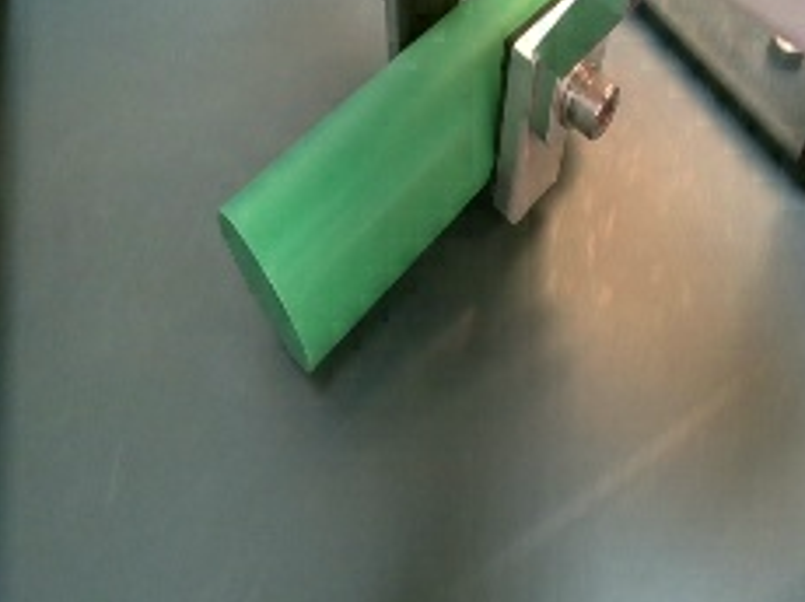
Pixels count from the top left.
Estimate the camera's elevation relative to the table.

11.5 centimetres.

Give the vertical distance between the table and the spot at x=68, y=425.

0.0 centimetres.

